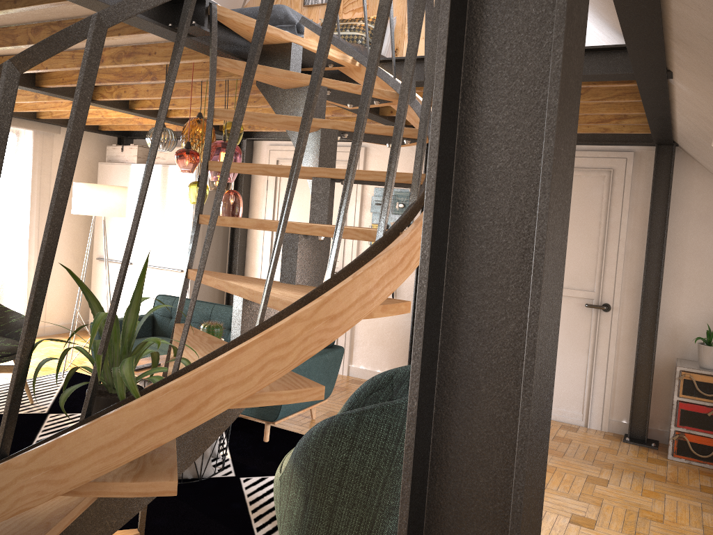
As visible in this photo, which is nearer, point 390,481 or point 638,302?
point 390,481

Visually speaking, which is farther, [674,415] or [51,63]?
[674,415]

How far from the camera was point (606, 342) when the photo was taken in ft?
16.7

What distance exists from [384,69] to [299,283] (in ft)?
5.50

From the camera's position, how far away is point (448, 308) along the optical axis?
74cm

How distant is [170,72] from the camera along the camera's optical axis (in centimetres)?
161

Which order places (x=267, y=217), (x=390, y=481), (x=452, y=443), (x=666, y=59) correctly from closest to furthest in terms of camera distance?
(x=452, y=443) → (x=390, y=481) → (x=666, y=59) → (x=267, y=217)

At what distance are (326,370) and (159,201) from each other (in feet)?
10.3

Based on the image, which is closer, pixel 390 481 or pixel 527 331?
pixel 527 331

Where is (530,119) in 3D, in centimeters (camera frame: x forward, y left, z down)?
(70, -20, -14)

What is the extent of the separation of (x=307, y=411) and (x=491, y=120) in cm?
459

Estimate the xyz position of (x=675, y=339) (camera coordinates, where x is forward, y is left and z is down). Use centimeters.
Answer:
(487, -252, 78)

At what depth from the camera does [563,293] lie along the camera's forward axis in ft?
17.2

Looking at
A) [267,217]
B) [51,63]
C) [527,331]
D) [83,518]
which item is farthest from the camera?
[267,217]

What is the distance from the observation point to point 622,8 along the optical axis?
6.60 ft

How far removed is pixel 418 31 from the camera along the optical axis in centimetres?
206

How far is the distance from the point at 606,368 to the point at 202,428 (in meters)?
3.98

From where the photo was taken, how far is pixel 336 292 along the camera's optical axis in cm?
176

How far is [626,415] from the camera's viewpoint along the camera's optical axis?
5038 millimetres

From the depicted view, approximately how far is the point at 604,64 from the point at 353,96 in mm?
1217

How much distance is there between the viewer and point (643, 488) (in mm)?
3984

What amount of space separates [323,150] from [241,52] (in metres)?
0.88

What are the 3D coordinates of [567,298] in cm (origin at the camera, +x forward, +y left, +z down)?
(524, -179, 49)
